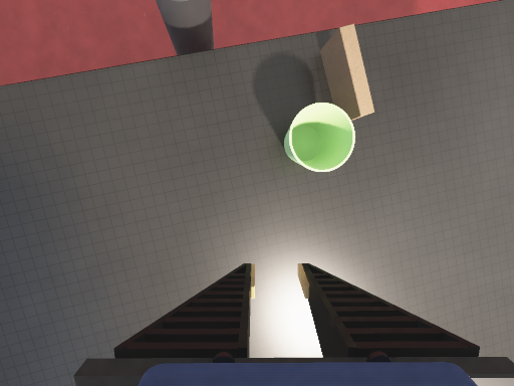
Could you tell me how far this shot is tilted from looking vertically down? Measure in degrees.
Approx. 9 deg.
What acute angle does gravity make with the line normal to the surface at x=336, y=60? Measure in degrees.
Approx. 90 deg.
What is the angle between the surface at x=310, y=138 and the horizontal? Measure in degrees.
Approx. 0 deg.
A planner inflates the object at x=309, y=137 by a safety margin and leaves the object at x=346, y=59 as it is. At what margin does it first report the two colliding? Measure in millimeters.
Approx. 25 millimeters.
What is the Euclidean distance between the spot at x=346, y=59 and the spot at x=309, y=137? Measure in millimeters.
Approx. 122 millimeters.
